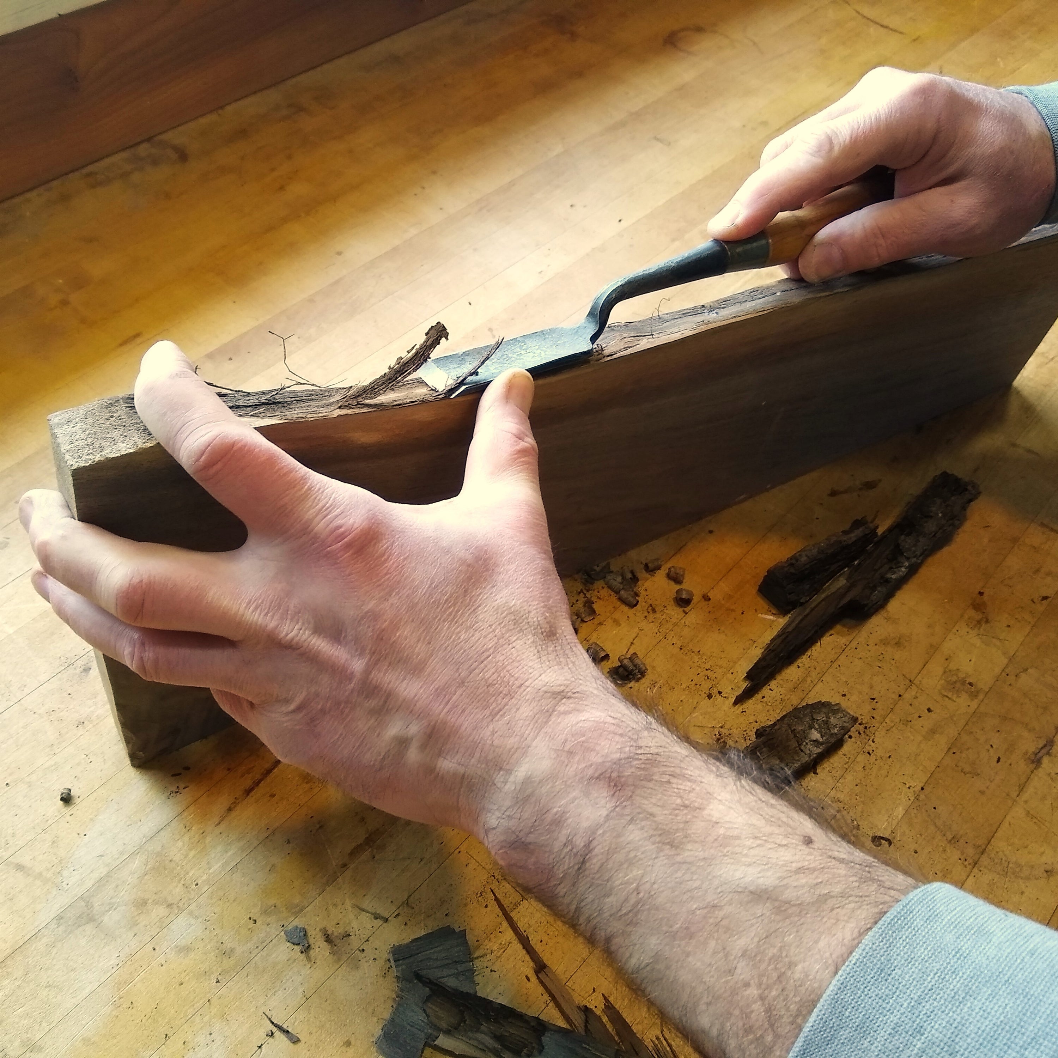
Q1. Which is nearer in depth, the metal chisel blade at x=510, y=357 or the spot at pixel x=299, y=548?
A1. the spot at pixel x=299, y=548

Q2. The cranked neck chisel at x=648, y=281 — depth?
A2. 52.3 cm

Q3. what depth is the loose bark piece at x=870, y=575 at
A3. 58.5 cm

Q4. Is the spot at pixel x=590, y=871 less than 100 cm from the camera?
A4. yes

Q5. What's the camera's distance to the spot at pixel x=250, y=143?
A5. 73.1 cm

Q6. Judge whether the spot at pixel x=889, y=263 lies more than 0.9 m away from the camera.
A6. no

